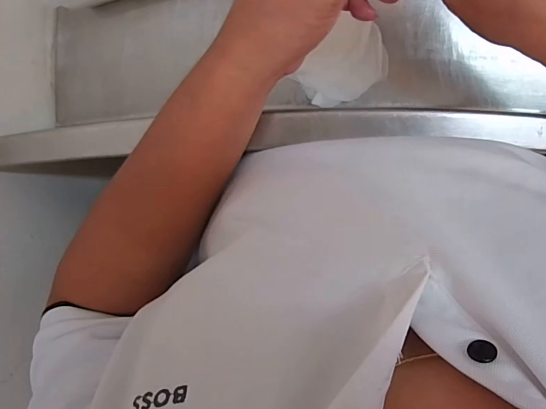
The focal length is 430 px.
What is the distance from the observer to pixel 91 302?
269 millimetres

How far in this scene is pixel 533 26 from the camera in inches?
7.87

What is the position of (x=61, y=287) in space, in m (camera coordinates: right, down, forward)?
(-0.157, 0.058, 0.285)

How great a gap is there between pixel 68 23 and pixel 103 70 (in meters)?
0.097

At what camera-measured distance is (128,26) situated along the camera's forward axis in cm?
46.7

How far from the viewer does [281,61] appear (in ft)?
0.800

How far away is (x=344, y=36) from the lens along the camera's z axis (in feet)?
1.366

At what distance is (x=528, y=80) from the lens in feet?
1.280

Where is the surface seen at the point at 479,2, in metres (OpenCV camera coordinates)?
(0.115, -0.119, 0.209)

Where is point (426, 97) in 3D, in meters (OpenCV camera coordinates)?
(0.156, -0.112, 0.417)

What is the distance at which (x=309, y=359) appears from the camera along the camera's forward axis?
15.6cm

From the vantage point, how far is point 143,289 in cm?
26.4

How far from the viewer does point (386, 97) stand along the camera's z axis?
16.71 inches
